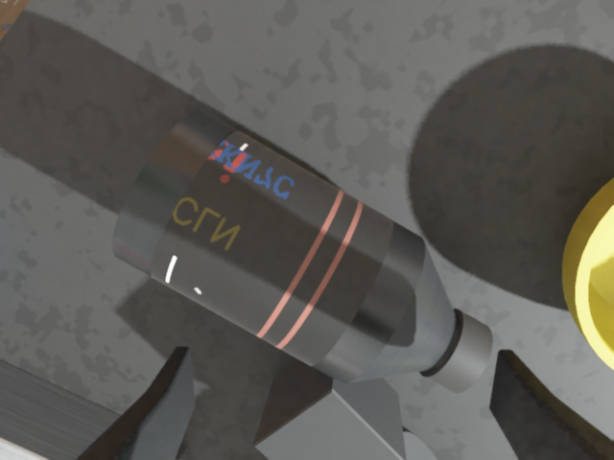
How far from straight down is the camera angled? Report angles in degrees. 18
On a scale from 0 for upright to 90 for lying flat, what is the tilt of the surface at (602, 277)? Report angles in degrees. 90
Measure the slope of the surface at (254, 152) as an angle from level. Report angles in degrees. 75
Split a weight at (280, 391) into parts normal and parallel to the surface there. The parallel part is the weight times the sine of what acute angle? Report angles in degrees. 90
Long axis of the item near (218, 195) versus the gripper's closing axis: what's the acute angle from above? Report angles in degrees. 29
